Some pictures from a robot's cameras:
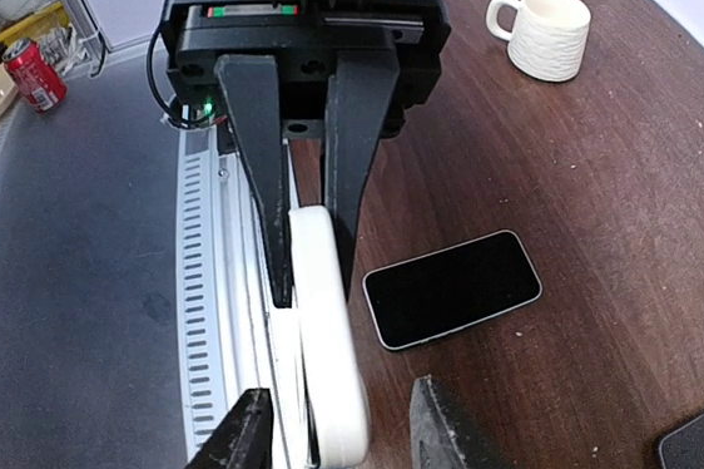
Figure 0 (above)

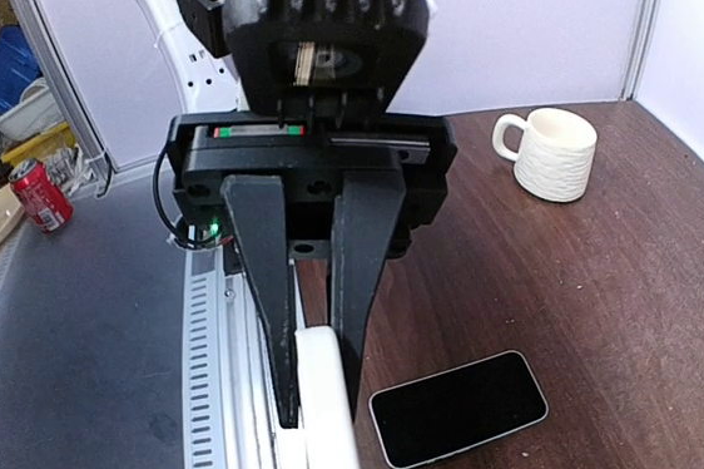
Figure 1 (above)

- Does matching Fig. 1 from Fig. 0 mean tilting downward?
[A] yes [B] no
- B
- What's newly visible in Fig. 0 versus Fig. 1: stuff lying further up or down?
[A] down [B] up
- A
